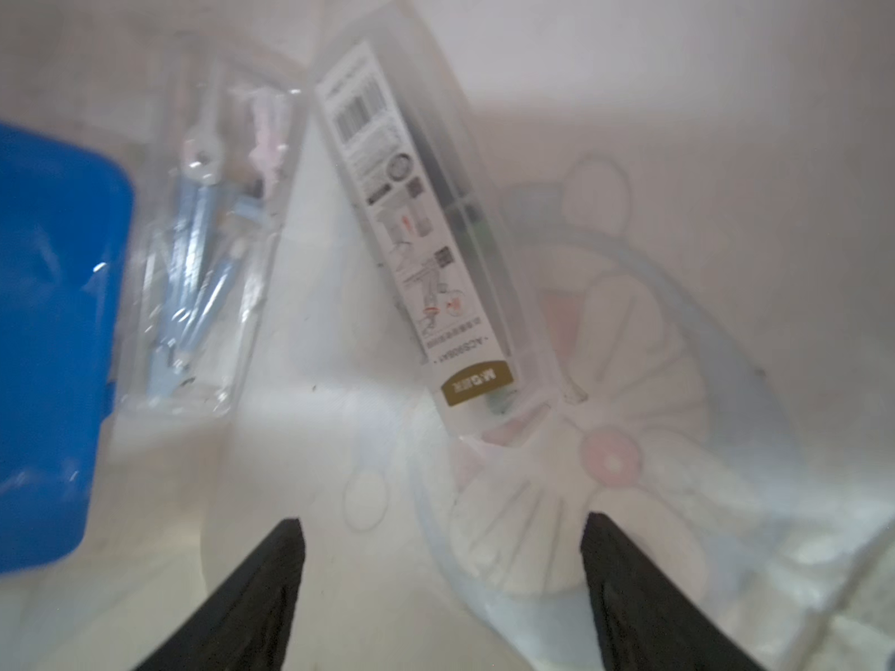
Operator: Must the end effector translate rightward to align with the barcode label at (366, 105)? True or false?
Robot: False
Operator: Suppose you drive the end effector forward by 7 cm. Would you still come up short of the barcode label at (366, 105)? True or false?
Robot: True
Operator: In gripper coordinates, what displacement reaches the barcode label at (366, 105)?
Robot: Left by 2.5 cm, up by 9.6 cm and forward by 9.6 cm
